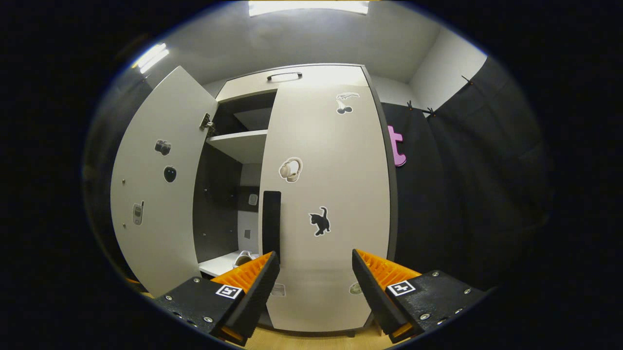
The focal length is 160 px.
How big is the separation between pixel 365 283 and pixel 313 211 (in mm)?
188

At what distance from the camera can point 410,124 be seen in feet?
2.664

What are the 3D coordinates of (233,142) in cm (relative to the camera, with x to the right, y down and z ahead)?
(-24.1, -12.6, 42.3)

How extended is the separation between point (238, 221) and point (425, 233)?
3.036 ft

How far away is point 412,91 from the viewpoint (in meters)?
1.384

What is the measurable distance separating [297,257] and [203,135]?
45.1cm

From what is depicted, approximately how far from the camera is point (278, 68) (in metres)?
0.427

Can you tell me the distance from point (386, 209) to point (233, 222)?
57.5cm

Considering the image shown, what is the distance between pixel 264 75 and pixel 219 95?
184 mm

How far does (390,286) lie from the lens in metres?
0.065

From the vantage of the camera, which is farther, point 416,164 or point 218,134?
point 416,164

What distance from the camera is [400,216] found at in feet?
2.240

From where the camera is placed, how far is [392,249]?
0.243 m

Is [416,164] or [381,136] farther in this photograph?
[416,164]

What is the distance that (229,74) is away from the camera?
1.361m

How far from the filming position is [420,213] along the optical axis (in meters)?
0.657

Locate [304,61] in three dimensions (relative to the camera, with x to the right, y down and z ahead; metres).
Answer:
(-0.089, -1.546, 1.318)

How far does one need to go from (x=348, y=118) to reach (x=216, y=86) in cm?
206.7

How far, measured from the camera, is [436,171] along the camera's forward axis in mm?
688

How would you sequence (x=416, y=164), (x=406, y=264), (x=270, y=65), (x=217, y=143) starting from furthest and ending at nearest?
(x=270, y=65) > (x=416, y=164) > (x=406, y=264) > (x=217, y=143)

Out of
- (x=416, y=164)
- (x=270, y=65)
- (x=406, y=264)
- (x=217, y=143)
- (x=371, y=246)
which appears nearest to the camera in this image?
(x=371, y=246)

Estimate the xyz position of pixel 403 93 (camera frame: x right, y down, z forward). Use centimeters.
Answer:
(112.3, -119.3, 138.2)

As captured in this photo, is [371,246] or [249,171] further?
[249,171]
